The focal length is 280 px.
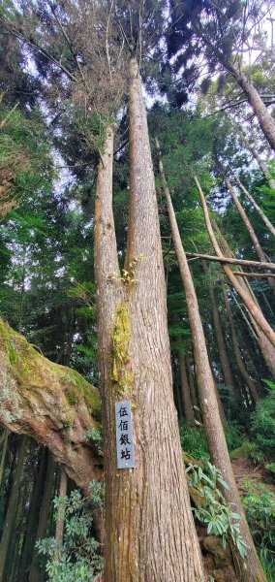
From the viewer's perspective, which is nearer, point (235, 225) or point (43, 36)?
point (43, 36)

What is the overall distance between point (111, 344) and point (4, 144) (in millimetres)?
3775

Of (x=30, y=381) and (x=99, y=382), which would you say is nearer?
(x=99, y=382)

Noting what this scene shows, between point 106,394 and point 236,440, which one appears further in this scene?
point 236,440

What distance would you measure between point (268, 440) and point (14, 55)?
10.1 m

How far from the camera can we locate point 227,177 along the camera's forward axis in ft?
35.0

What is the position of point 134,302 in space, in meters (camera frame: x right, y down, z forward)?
(-0.03, 0.10, 2.64)

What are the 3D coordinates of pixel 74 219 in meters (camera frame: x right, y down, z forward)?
(-1.82, -2.04, 8.16)

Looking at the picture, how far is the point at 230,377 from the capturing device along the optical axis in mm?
9328

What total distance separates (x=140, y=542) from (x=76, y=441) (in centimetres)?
198

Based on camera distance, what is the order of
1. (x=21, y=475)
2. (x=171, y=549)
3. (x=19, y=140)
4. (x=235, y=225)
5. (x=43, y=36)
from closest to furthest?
(x=171, y=549) → (x=19, y=140) → (x=43, y=36) → (x=21, y=475) → (x=235, y=225)

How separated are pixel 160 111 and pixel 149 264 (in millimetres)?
6961

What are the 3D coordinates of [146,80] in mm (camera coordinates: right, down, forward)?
(251, -5729, 7785)

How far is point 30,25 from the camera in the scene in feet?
18.1

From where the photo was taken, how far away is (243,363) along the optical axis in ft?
36.1

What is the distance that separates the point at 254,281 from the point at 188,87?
6629 mm

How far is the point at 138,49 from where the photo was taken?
663 centimetres

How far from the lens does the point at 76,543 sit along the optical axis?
3402 mm

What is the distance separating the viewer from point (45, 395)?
3.28 metres

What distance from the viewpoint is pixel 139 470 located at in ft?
5.96

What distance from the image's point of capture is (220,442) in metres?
3.43

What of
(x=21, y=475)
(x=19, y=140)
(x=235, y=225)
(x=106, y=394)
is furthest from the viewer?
(x=235, y=225)

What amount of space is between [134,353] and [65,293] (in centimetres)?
490
